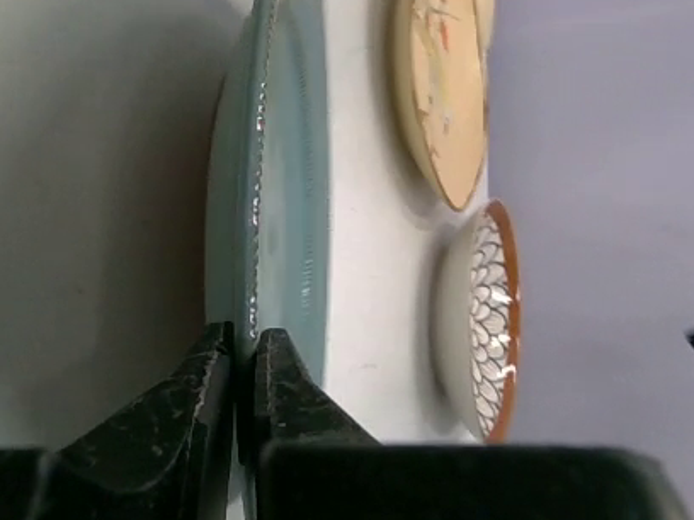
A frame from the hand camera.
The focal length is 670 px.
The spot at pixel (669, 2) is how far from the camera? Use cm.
72.4
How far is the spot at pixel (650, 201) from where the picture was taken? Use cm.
72.2
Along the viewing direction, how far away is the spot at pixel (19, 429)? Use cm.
17.0
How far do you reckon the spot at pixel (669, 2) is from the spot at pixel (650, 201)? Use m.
0.206
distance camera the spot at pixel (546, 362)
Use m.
0.755
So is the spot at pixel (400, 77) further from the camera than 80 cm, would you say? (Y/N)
N
